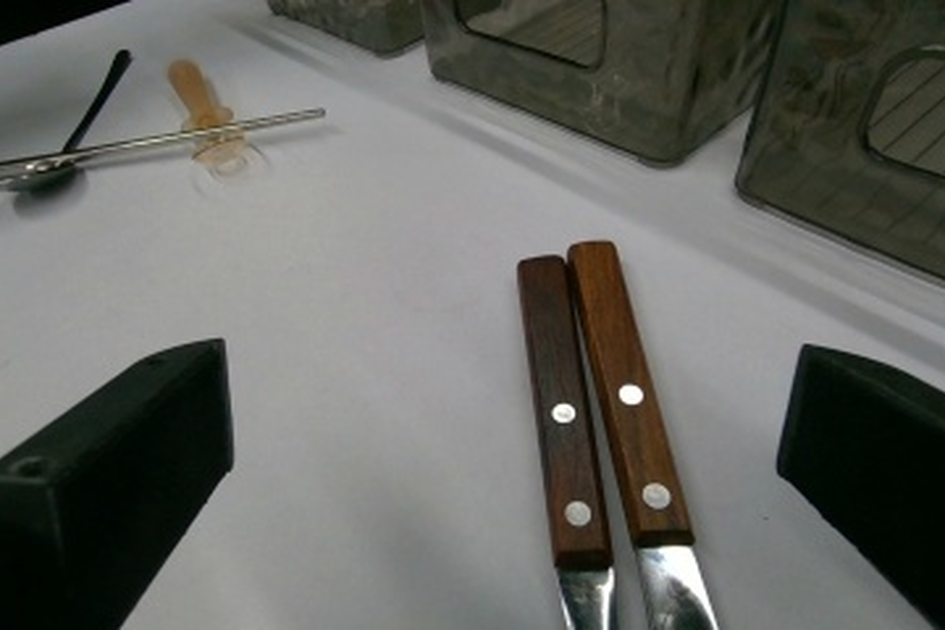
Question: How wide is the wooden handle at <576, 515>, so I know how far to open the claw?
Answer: 1.2 centimetres, roughly.

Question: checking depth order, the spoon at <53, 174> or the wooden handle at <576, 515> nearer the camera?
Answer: the wooden handle

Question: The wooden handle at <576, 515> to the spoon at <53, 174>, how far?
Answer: Close to 29.2 centimetres.

